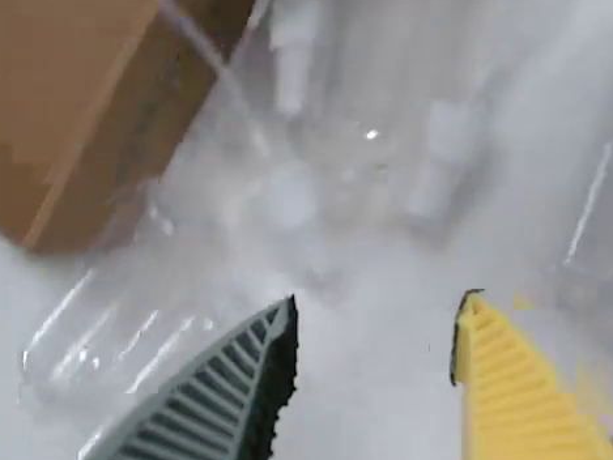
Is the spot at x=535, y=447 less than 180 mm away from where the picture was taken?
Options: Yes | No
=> Yes
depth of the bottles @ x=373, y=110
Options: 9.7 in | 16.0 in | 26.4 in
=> 9.7 in
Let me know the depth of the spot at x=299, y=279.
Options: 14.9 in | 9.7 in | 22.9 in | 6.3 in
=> 9.7 in
